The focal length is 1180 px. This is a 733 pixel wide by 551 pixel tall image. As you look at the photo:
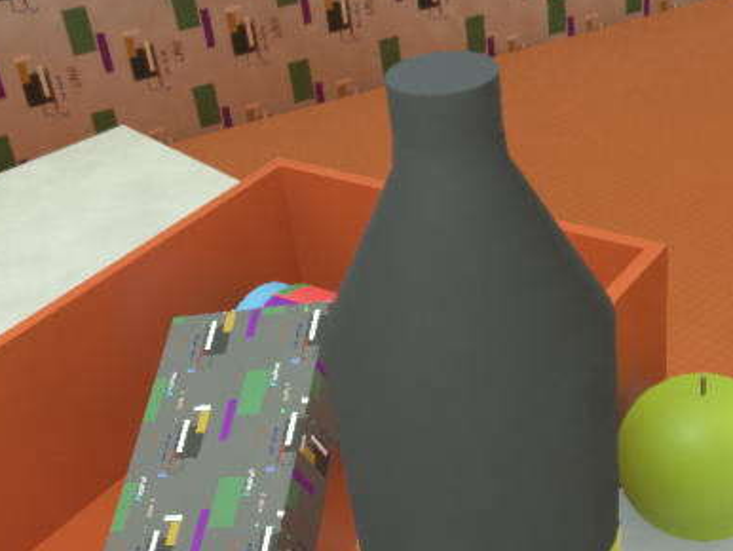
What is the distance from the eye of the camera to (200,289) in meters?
0.69

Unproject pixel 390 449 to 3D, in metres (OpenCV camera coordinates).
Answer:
(0.007, 0.049, 0.327)

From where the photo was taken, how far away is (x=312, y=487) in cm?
54.3

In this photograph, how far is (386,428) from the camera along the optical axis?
32.4 cm

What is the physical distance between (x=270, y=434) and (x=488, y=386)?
0.25 metres

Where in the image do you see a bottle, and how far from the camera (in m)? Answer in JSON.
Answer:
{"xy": [481, 456], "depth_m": 0.319}

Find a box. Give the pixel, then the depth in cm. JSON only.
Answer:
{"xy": [217, 500], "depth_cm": 53.3}

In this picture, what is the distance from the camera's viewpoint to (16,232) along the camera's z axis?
96.5cm

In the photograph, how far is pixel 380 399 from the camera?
0.32 m

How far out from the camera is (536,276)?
314 millimetres

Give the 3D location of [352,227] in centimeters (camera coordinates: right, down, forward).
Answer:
(-0.8, -2.9, 71.3)

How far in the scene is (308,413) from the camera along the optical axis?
1.797 feet

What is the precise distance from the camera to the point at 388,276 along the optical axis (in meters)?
0.32
